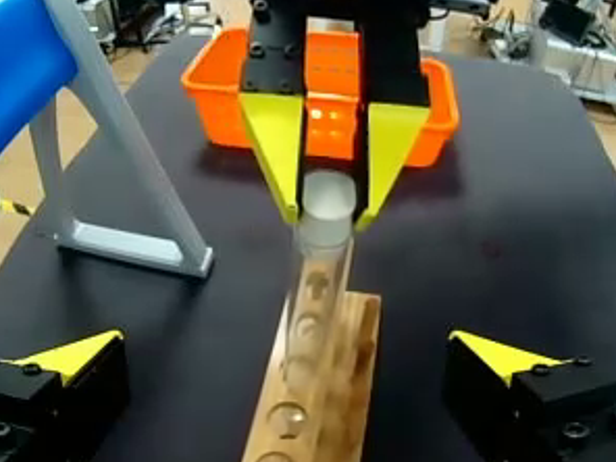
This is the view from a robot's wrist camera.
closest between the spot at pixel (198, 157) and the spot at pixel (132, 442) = The spot at pixel (132, 442).
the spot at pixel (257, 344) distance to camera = 35 cm.
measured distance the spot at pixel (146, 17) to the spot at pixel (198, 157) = 243 cm.
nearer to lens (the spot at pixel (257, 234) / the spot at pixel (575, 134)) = The spot at pixel (257, 234).
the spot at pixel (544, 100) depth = 59 cm.
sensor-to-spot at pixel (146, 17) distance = 239 cm.
